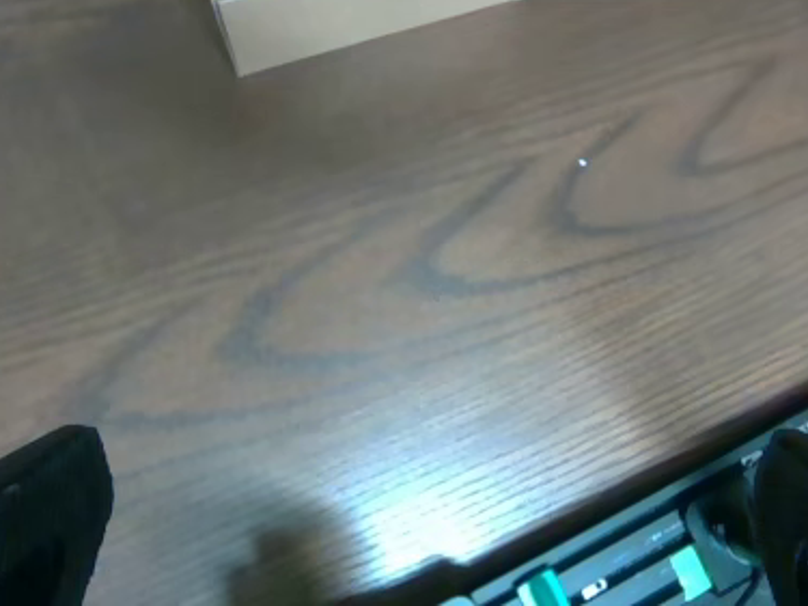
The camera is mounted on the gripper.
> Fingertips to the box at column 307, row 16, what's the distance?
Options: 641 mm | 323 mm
323 mm
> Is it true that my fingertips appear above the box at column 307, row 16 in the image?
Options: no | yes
no
